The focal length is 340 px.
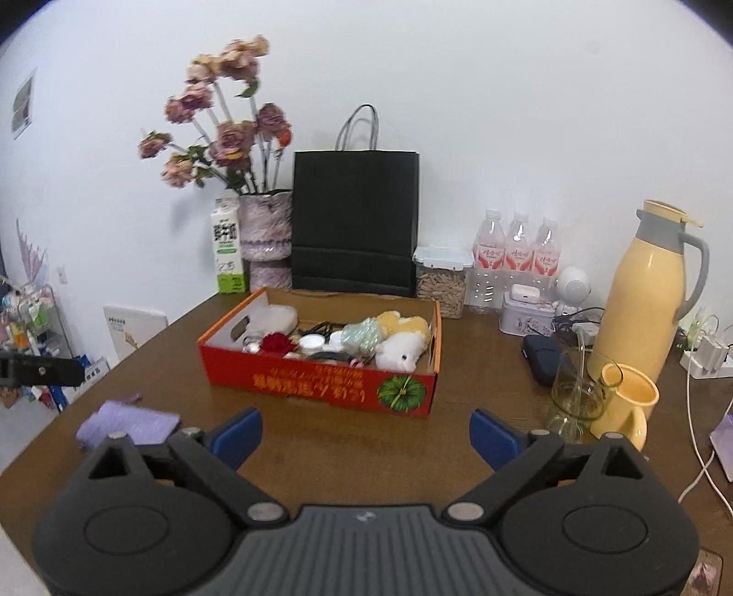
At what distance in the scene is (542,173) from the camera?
0.591 metres

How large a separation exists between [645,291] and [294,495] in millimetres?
530

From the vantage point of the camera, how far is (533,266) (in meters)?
0.641

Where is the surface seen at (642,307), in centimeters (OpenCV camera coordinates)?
(40.2, -3.4, 37.7)

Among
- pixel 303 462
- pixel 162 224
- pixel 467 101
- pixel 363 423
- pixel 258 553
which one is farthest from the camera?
pixel 162 224

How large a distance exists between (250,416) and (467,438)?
333mm

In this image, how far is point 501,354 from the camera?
56.7cm

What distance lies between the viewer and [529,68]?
0.488 m

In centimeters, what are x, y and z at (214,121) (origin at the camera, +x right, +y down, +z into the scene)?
(-39.5, -54.0, 69.2)

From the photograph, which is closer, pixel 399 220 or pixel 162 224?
pixel 399 220

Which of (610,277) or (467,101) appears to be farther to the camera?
(610,277)

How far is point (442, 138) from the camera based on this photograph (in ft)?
2.018

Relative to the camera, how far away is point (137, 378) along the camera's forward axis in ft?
1.543

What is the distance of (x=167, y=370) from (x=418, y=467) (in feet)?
1.397

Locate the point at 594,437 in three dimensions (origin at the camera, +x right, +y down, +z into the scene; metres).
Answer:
(0.305, 0.143, 0.368)

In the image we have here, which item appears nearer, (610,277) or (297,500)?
(297,500)

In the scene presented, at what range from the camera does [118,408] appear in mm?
386

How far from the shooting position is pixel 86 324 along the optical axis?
1223 millimetres

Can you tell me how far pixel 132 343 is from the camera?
1.151 m

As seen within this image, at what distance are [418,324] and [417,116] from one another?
44.4 centimetres

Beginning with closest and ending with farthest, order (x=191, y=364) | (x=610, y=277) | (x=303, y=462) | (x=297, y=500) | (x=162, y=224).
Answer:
(x=297, y=500) < (x=303, y=462) < (x=191, y=364) < (x=610, y=277) < (x=162, y=224)

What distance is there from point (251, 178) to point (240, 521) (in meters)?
0.697

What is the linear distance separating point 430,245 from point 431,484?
0.535m
